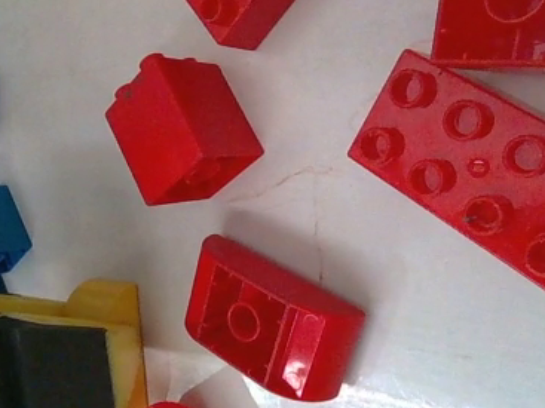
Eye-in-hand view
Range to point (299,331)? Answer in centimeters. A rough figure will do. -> 18 cm
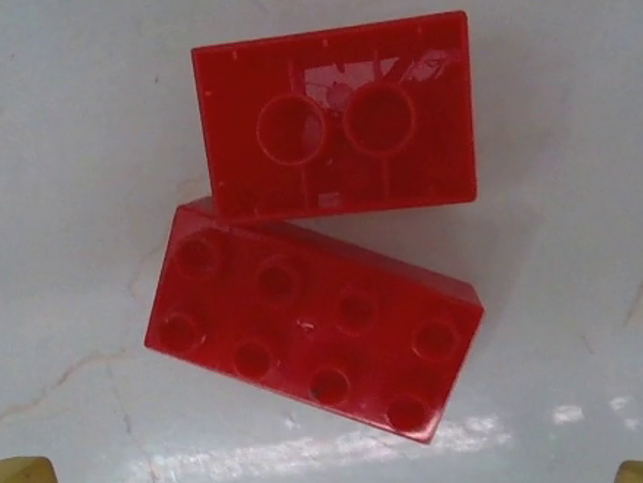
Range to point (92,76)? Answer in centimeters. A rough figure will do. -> 13 cm
